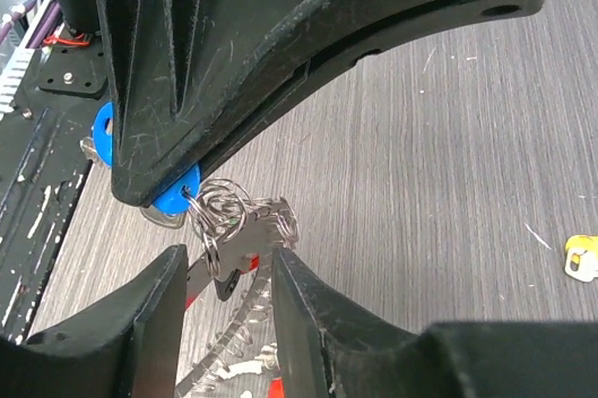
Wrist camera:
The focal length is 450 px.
If the blue-capped key at pixel (x=175, y=196) were pushed directly away from the centre of the photo, which way would it move in the image, left or right?

left

Subtracting the camera distance of the small yellow tag at pixel (x=582, y=259) from that of the blue-capped key at pixel (x=175, y=196), is the result negative or positive?

negative

If the wrist turned the camera away from the small yellow tag at pixel (x=582, y=259), would it be turning right or left?

left

Moving straight at a fixed speed, which of the blue-capped key at pixel (x=175, y=196) or the small yellow tag at pixel (x=582, y=259) would take the camera fewer seconds to touch?

the blue-capped key

Sweeping your gaze from the left side of the picture, which of the small yellow tag at pixel (x=582, y=259) or the blue-capped key at pixel (x=175, y=196) would you notice earlier?

the blue-capped key

